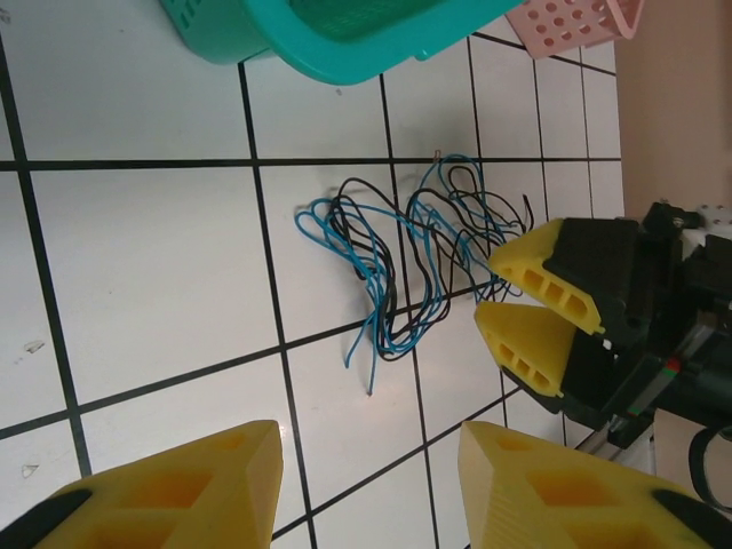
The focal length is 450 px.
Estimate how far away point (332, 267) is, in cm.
26.9
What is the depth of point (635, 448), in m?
0.579
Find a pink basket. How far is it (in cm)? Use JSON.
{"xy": [550, 28], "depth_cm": 37.5}
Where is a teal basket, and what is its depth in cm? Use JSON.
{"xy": [336, 40], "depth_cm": 14.0}
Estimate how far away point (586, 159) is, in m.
0.486
